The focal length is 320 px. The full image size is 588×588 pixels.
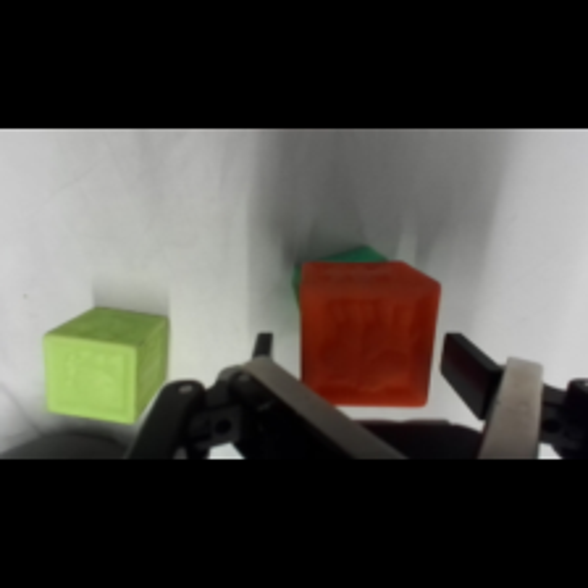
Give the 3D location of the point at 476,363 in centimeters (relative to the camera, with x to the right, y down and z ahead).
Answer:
(6.9, 2.5, 12.1)

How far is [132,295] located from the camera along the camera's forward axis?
0.229 m

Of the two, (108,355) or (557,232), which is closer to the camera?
(108,355)

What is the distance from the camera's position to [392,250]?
218mm

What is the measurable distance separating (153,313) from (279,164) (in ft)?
0.455

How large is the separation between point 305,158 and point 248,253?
72 millimetres

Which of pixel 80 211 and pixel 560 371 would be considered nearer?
pixel 80 211

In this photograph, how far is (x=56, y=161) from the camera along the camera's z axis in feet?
0.678

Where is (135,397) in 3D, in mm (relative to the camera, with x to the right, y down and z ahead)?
(-100, 63, 199)

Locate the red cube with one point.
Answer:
(366, 334)

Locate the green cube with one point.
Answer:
[350,255]

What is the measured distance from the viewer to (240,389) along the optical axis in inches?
4.01

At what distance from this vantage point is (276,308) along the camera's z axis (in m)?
0.230

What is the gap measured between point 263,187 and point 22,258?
17.8 cm

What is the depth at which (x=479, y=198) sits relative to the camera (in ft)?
0.685

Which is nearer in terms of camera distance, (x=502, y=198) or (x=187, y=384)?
(x=187, y=384)

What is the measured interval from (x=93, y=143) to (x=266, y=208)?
0.117 metres

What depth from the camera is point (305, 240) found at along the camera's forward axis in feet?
0.712

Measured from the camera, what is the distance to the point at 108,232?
8.57 inches
